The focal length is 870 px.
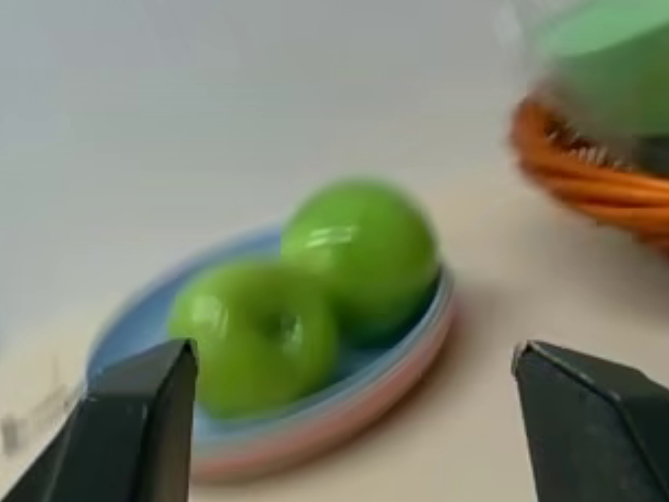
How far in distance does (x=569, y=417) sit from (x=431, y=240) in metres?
0.287

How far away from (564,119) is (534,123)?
2.0cm

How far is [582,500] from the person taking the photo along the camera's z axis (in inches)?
3.42

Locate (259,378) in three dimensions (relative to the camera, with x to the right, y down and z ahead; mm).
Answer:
(-29, 49, 329)

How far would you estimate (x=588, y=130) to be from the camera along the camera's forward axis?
357 millimetres

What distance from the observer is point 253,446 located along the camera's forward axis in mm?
331

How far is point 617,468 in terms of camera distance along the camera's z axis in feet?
0.255

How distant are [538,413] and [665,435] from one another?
0.026 meters

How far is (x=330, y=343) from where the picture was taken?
34.5cm

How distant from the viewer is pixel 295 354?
1.099 feet

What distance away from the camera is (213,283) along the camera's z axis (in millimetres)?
338

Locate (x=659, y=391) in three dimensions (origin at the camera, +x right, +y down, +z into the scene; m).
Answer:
(0.031, 0.013, 0.082)

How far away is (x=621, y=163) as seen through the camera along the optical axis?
35.1cm

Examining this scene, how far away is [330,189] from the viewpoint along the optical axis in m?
0.381

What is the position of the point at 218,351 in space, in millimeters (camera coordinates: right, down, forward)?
(-45, 39, 330)

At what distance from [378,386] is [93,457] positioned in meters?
0.270

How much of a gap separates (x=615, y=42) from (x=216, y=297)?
0.174m
